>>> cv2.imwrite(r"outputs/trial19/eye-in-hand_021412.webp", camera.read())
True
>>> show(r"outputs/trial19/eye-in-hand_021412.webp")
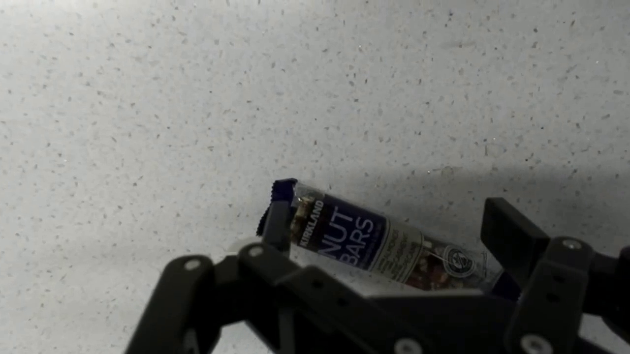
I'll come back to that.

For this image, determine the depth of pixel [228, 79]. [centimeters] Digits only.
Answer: 21.1
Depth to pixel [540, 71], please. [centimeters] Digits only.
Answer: 19.6
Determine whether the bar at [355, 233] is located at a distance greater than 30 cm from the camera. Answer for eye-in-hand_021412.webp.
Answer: no
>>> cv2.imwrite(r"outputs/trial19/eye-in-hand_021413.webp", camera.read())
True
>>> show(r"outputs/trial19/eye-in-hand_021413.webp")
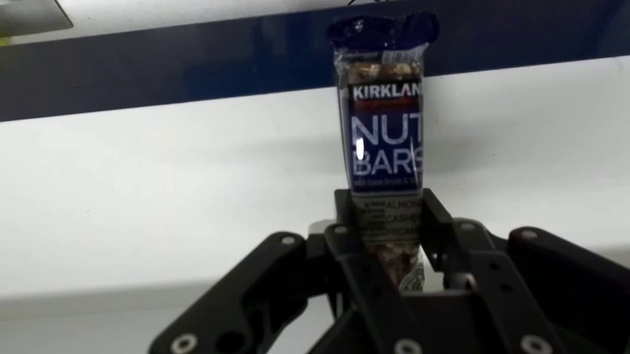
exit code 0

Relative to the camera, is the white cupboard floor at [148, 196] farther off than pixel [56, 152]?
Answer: yes
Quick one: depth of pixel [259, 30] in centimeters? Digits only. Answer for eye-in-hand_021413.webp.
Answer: 21.1
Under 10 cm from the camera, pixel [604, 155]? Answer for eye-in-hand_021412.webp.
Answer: no
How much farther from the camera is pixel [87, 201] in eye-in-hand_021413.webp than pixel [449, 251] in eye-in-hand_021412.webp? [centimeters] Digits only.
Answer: 3.5
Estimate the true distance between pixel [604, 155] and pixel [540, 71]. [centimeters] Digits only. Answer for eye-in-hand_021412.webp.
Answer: 6.2
